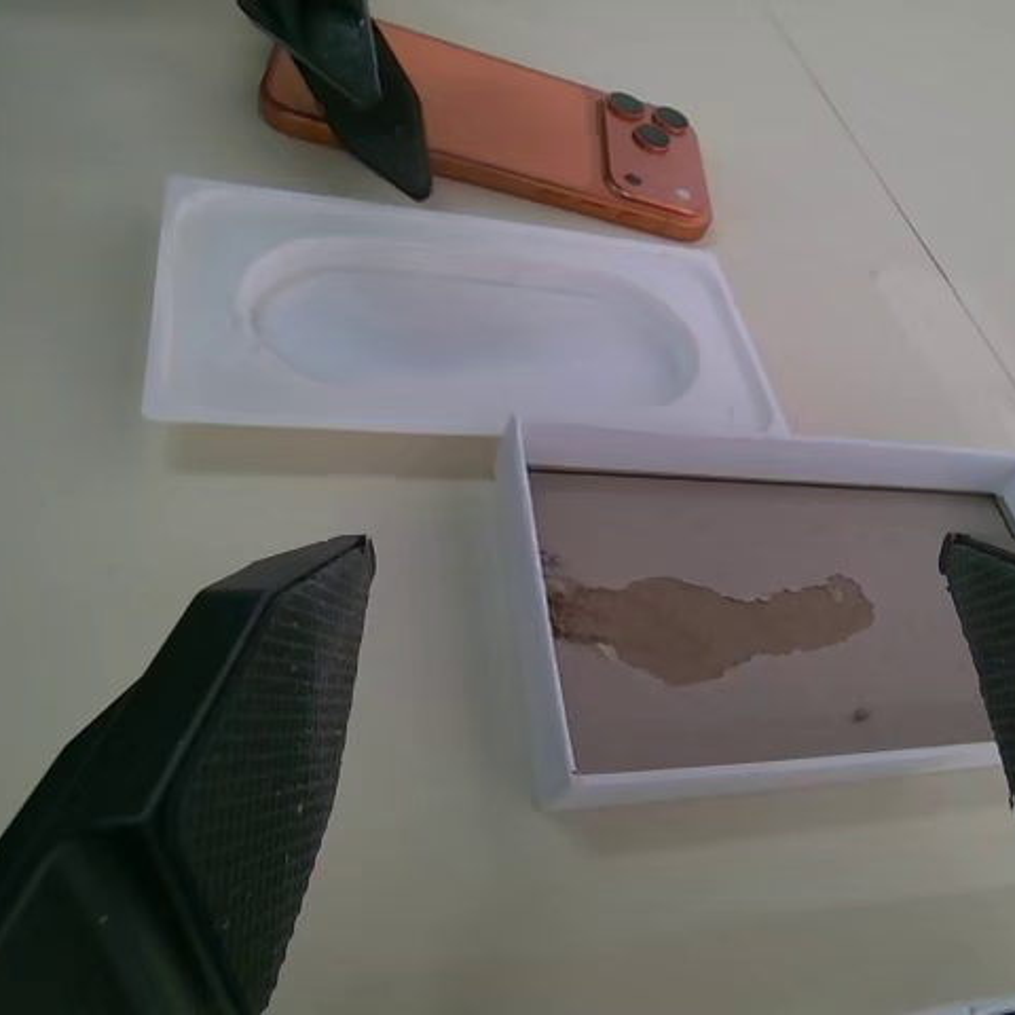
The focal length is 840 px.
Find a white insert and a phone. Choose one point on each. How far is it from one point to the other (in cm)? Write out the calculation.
White insert: pixel (305, 311), depth ≈ 24.0 cm
Phone: pixel (521, 132), depth ≈ 30.3 cm
Difference across the image ≈ 9.9 cm
Depth difference = 30.3 - 24.0 = 6.3 cm
Distance = √(difference across the image² + depth difference²) = √(9.9² + 6.3²) = 11.7 cm
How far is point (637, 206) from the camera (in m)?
0.307
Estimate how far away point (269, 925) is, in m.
0.070
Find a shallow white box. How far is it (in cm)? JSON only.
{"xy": [536, 445], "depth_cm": 22.9}
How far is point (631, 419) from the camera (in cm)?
25.4
